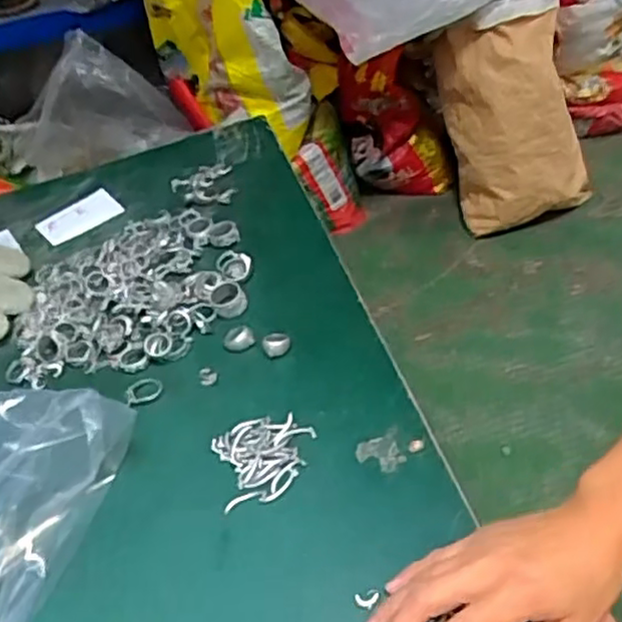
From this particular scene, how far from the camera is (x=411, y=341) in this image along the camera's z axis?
1455 millimetres

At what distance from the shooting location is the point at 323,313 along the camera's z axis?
22.11 inches

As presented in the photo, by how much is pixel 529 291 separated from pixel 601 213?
0.375 meters

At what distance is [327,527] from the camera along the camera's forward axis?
1.381ft

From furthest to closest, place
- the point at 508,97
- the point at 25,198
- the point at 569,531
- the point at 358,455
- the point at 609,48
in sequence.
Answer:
the point at 609,48 → the point at 508,97 → the point at 25,198 → the point at 358,455 → the point at 569,531

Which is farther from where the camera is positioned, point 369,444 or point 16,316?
point 16,316

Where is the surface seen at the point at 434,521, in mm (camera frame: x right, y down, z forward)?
(77, 130, 401)

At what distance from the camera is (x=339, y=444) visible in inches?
18.13

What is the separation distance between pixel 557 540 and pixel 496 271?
4.139 feet

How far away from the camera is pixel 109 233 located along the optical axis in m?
0.672

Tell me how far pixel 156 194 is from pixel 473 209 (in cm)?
111.9

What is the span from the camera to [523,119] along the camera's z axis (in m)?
1.478

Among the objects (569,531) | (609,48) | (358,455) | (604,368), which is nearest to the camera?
(569,531)

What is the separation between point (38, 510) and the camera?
459mm

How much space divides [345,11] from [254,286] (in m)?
0.997

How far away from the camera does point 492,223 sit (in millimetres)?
1620

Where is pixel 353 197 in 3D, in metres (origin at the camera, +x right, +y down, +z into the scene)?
(0.119, -0.301, 1.788)

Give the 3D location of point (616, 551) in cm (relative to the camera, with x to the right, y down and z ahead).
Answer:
(16.6, 13.0, 34.0)

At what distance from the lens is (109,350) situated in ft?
1.835

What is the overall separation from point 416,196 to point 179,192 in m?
1.215

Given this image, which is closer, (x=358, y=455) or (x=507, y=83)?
(x=358, y=455)

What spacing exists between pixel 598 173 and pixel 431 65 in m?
0.538
